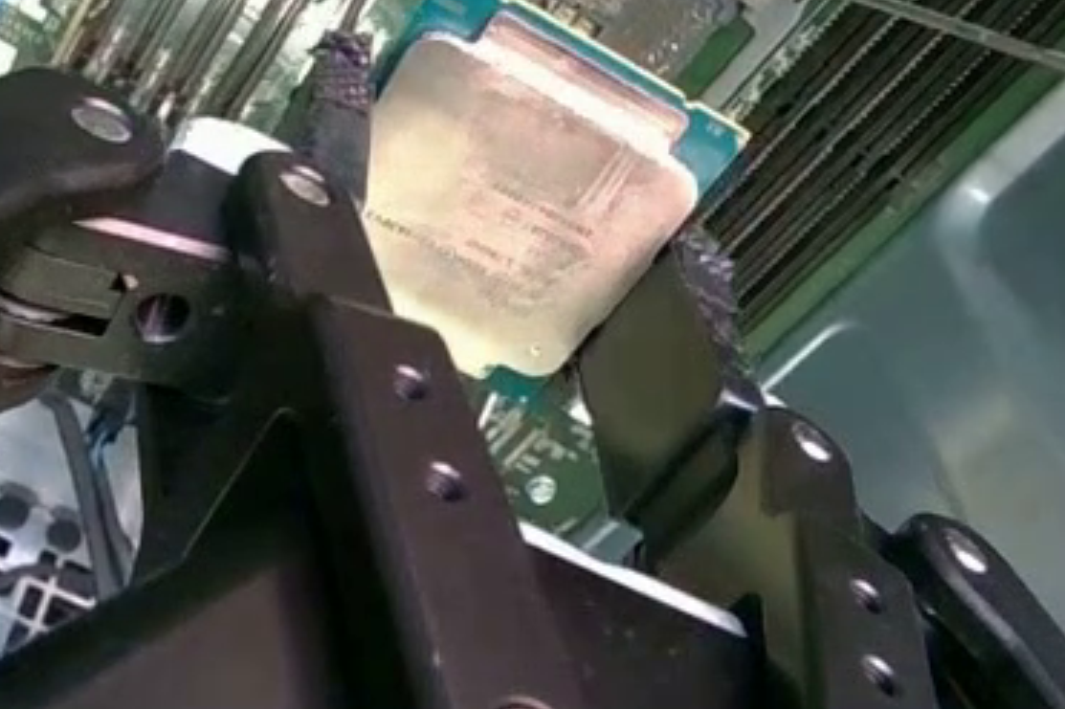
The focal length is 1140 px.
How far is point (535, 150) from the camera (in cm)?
14.2
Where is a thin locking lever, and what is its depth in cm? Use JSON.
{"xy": [1011, 47], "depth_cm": 22.1}
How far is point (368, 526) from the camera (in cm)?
7.2
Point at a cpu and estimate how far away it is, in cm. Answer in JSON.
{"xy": [532, 179], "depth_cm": 14.4}
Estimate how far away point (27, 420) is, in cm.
31.1
